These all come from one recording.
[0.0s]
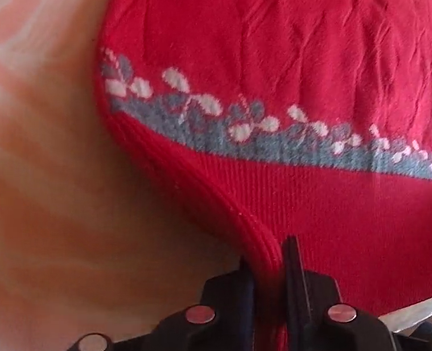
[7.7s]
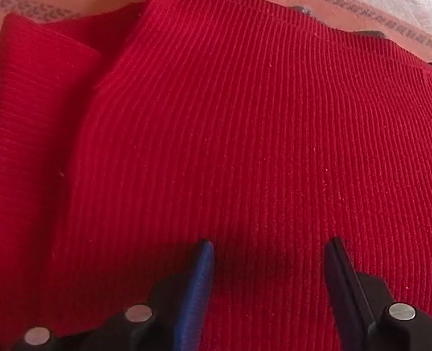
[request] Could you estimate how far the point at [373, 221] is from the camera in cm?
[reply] The distance from the camera to the point at [373, 221] comes out to 14.4cm.
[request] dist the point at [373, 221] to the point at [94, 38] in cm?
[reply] The vector from the point at [373, 221] to the point at [94, 38] has a length of 16.6cm.
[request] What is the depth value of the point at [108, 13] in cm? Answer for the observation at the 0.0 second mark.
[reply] From where the picture was taken, the point at [108, 13] is about 13.6cm away.
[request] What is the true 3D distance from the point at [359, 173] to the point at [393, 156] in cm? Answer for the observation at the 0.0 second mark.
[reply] A string stretched from the point at [359, 173] to the point at [393, 156] would measure 5.0cm.
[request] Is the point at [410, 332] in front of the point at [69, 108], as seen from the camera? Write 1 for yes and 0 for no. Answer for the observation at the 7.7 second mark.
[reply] 1
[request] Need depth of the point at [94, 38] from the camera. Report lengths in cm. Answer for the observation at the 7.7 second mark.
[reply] Measured from the camera, the point at [94, 38] is 16.8cm away.
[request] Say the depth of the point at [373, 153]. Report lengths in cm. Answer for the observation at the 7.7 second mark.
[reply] From the look of it, the point at [373, 153] is 16.4cm from the camera.
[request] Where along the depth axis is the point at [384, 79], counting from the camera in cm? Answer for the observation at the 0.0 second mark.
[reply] The image puts the point at [384, 79] at a depth of 24.3cm.
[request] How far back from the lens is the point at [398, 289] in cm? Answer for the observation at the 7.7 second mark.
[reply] The camera sees the point at [398, 289] at a depth of 13.0cm.
